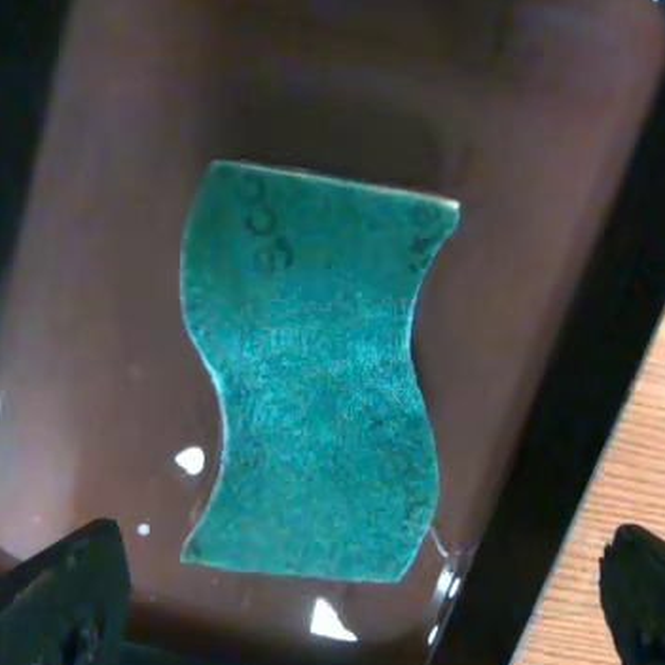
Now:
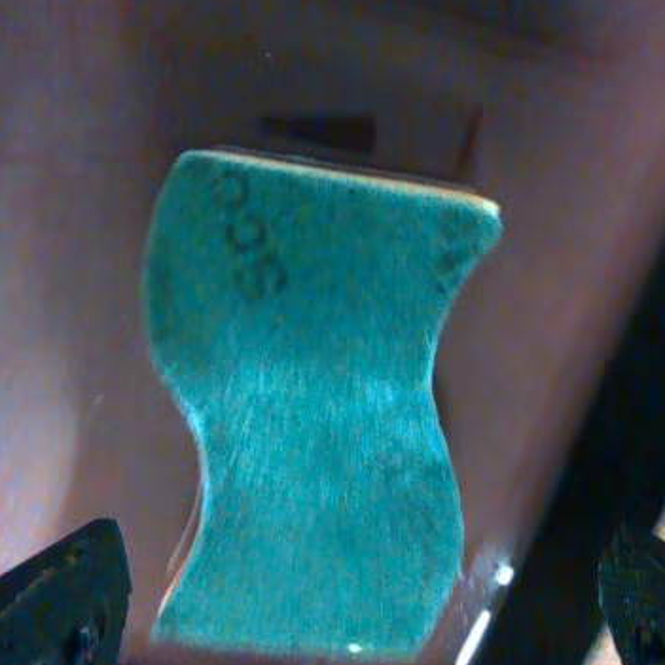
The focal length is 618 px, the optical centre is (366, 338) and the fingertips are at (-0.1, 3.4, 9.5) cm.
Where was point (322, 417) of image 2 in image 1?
[320, 374]
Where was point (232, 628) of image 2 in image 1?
[246, 559]
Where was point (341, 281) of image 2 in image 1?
[335, 260]
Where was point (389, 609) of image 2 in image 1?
[377, 543]
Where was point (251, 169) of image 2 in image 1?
[266, 173]
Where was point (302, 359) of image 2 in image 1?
[304, 324]
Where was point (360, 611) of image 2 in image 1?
[353, 544]
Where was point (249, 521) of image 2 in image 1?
[260, 463]
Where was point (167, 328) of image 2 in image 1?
[197, 299]
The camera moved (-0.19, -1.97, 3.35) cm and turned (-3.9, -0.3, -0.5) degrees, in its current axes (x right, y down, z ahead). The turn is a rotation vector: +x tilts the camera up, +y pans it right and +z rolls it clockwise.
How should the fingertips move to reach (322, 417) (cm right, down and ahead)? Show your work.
Match in image 1: (320, 374)
Lens distortion: small
Corrected for the turn = (320, 374) rotated by (3.9, 0.3, 0.5) degrees = (323, 332)
Shift in y = 332 - 417 = -85 px
Pixels from centre = 332 - 338 = -6 px
Depth = (focal length * move down - pixels from centre * move ahead) / shift = (618 * (-1.97) - (-6) * 3.35) / (-85) = (-1217.46 - (-20.1)) / (-85) = -1197.36 / (-85) = 14.1 cm
Right of the camera = (x - centre x) * depth / focal length = (322 - 366) * 14.1 / 618 = -1.0 cm
Down from the camera = (y - centre y) * depth / focal length = (417 - 338) * 14.1 / 618 = 1.8 cm
Offset = (right, down, depth) - fingertips = (-1.0, 1.8, 14.1) - (-0.1, 3.4, 9.5) = (-0.9, -1.6, 4.6) cm
Between the fingers? no
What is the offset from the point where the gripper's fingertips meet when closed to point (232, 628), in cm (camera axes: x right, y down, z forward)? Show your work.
Match in image 1: (246, 559)
Lens distortion: small
Corrected for the turn = (246, 559) rotated by (3.9, 0.3, 0.5) degrees = (250, 511)
Shift in y = 511 - 628 = -117 px
Pixels from centre = 511 - 338 = 173 px
Depth = (focal length * move down - pixels from centre * move ahead) / shift = (618 * (-1.97) - 173 * 3.35) / (-117) = (-1217.46 - 579.55) / (-117) = -1797.01 / (-117) = 15.4 cm
Right of the camera = (x - centre x) * depth / focal length = (232 - 366) * 15.4 / 618 = -3.3 cm
Down from the camera = (y - centre y) * depth / focal length = (628 - 338) * 15.4 / 618 = 7.2 cm
Offset = (right, down, depth) - fingertips = (-3.3, 7.2, 15.4) - (-0.1, 3.4, 9.5) = (-3.2, 3.8, 5.9) cm
Between the fingers? no
